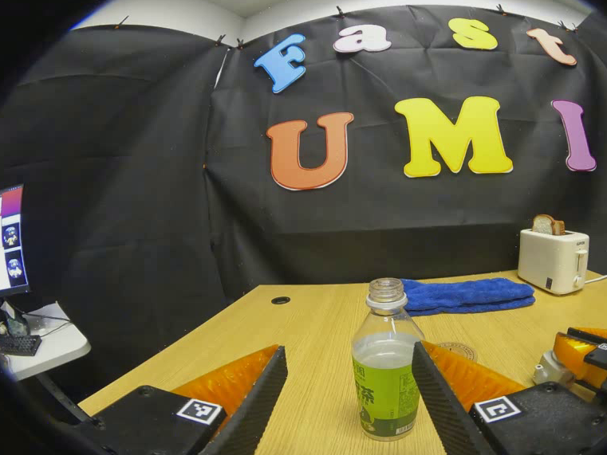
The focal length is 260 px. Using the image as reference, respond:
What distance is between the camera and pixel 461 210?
1.984 ft

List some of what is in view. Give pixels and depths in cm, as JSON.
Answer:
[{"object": "wooden table", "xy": [316, 437], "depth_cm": 17.6}]

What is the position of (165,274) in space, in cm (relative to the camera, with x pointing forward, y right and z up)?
(69.2, -43.0, -15.1)

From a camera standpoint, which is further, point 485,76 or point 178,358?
point 485,76

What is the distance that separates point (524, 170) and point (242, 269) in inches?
38.38

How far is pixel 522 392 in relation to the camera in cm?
4.8

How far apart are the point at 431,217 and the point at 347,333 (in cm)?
43.1

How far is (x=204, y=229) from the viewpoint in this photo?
2.725 feet

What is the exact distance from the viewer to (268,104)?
822 millimetres

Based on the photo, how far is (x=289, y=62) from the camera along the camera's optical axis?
30.96 inches

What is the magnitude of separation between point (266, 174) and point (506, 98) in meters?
0.85

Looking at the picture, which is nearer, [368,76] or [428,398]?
[428,398]

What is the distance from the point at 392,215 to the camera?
2.205 ft

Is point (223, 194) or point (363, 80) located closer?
point (363, 80)

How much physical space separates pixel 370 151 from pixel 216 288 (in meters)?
0.71

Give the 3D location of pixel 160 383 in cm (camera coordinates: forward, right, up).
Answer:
(27.2, -23.3, -25.5)

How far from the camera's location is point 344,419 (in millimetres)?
202

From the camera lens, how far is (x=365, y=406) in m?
0.16
